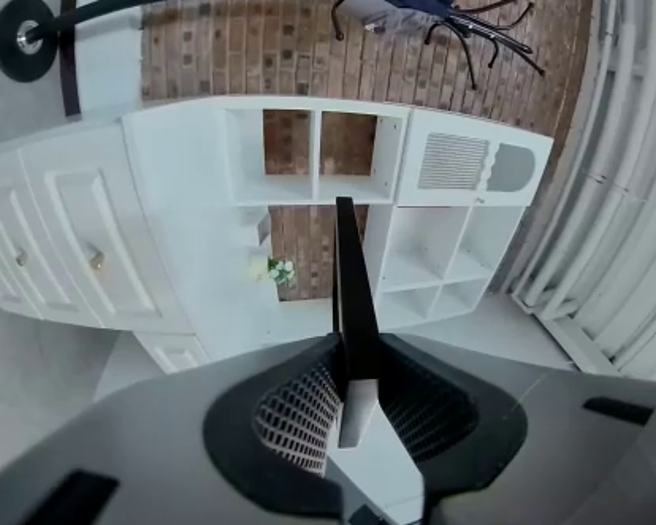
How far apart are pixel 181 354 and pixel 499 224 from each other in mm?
1346

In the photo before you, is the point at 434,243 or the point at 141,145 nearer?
the point at 141,145

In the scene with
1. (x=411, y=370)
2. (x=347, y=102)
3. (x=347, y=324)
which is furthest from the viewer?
(x=347, y=102)

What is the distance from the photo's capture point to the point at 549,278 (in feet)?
4.189

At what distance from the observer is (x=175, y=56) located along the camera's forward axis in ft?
2.016

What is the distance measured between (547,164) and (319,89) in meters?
1.491

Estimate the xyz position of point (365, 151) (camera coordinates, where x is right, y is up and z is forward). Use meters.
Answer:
(0.154, 0.475, 0.941)

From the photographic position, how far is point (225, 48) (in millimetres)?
631

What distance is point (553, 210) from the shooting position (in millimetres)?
1196

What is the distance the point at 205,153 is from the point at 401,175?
554 millimetres

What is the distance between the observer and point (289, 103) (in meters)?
0.533

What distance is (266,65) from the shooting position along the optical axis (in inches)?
27.24

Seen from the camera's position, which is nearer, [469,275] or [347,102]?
[347,102]

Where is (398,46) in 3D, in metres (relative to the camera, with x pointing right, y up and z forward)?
(0.256, 0.829, 0.671)

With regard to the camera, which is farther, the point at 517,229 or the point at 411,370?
the point at 517,229

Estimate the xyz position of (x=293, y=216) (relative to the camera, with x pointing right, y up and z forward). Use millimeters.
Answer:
(-162, 213, 1108)

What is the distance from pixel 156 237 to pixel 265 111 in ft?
2.338

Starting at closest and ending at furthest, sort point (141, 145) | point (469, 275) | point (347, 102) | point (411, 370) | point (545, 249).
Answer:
point (411, 370) < point (141, 145) < point (347, 102) < point (469, 275) < point (545, 249)

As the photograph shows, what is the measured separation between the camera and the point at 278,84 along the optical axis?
0.741 m

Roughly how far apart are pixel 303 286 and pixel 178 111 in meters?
1.154

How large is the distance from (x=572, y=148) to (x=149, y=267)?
207.9cm

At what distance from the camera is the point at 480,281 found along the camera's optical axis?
118.1cm

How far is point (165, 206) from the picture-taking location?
1.129ft
